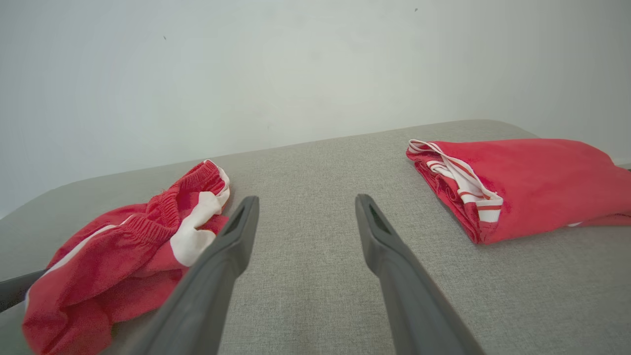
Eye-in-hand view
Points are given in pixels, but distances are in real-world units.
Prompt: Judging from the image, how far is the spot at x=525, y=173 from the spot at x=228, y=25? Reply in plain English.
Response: It comes to 0.618 m.

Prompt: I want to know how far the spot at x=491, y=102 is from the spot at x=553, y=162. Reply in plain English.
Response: Somewhere around 0.453 m.

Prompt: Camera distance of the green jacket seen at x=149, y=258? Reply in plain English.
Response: I don't see any green jacket in this image.

